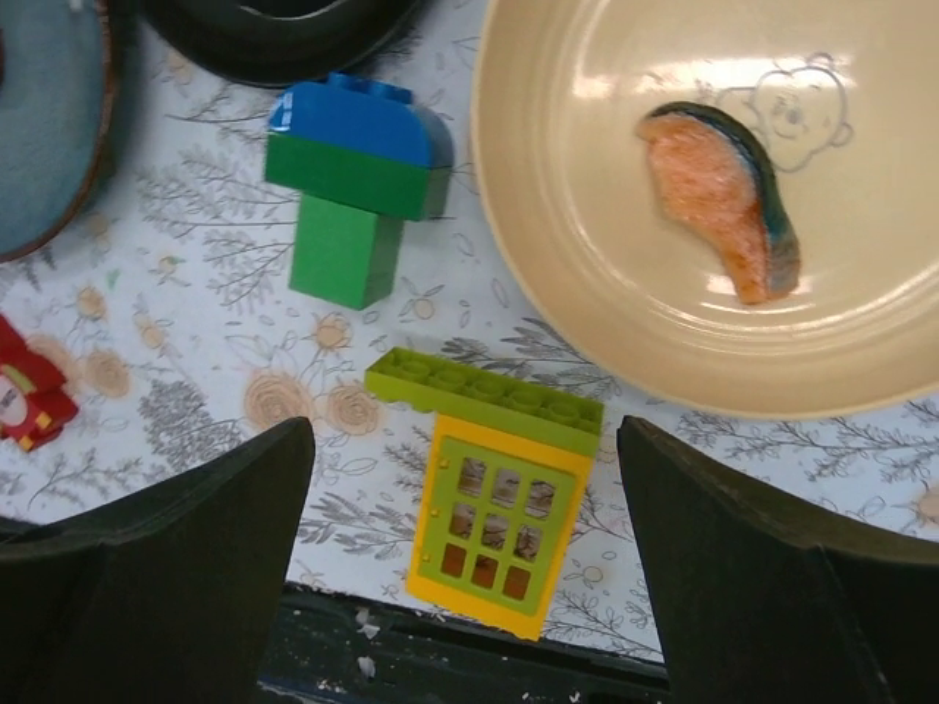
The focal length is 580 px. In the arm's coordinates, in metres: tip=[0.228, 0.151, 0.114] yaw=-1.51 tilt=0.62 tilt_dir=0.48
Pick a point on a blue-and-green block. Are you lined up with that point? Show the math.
Blue-and-green block: at (346, 245)
Spot straight below the gripper: (534, 333)
Gap right in the picture ≈ -0.066 m
Gap up in the picture ≈ 0.038 m
Picture right, in the arm's axes = (cos(yaw), sin(yaw)) = (cos(-1.51), sin(-1.51)) = (0.061, -0.998)
Picture up, in the arm's axes = (-sin(yaw), cos(yaw)) = (0.998, 0.061)
Move = gap right × picture right + gap up × picture up = -0.066 × (0.061, -0.998) + 0.038 × (0.998, 0.061) = (0.034, 0.068) m
Goal = tip + move = (0.228, 0.151) + (0.034, 0.068) = (0.262, 0.219) m
Length of the move = √(0.034² + 0.068²) = 0.076 m
Lined up (within 0.02 m)? 0.076 ≥ 0.02, so no
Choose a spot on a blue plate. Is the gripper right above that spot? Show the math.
Blue plate: at (56, 88)
Spot straight below the gripper: (534, 333)
Gap right in the picture ≈ -0.210 m
Gap up in the picture ≈ 0.100 m
Picture right, in the arm's axes = (cos(yaw), sin(yaw)) = (cos(-1.51), sin(-1.51)) = (0.061, -0.998)
Picture up, in the arm's axes = (-sin(yaw), cos(yaw)) = (0.998, 0.061)
Move = gap right × picture right + gap up × picture up = -0.210 × (0.061, -0.998) + 0.100 × (0.998, 0.061) = (0.087, 0.216) m
Goal = tip + move = (0.228, 0.151) + (0.087, 0.216) = (0.315, 0.367) m
Length of the move = √(0.087² + 0.216²) = 0.233 m
Lined up (within 0.02 m)? 0.233 ≥ 0.02, so no
